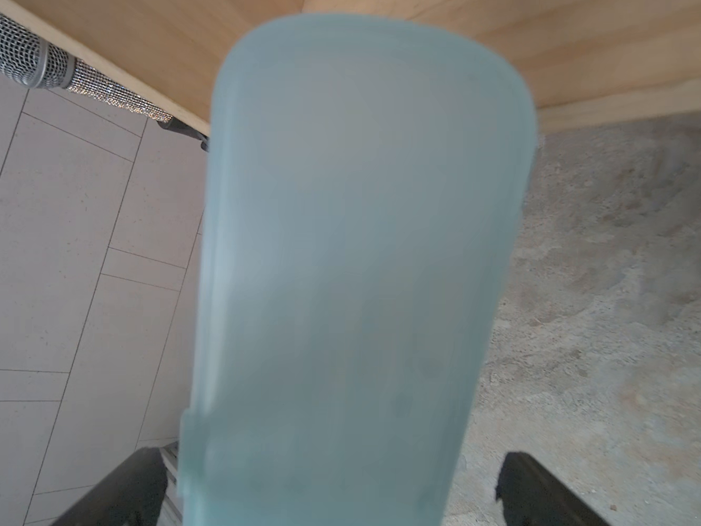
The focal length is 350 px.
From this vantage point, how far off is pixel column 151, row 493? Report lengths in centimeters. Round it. 8 cm.
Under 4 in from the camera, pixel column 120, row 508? Yes.
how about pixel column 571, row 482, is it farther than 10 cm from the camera Yes.
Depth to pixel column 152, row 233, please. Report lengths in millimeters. 536 mm.
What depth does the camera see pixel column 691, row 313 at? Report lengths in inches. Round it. 10 in.
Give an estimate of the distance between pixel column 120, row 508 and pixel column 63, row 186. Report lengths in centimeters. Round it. 53 cm.
